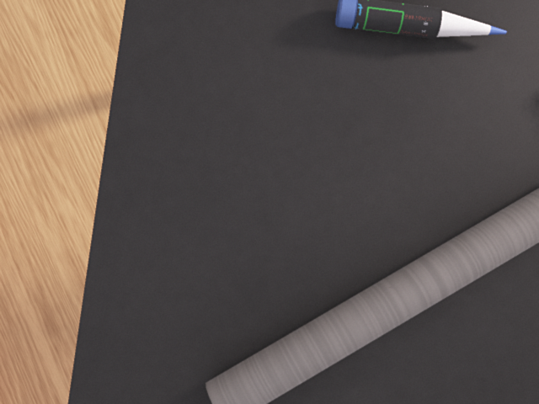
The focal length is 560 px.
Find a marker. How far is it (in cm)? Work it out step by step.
Pixel: (407, 19)
Opposite edges: (337, 11), (505, 32)
Span in pixels = sqrt((505 - 337)^2 + (32 - 11)^2) = 169 px
Physical span: about 9.7 cm
Distance from the camera = focal length * physical span / span in pixels = 560 * 9.7 / 169 = 32.1 cm
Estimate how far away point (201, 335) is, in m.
0.31
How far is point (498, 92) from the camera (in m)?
0.32
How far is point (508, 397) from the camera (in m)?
0.31
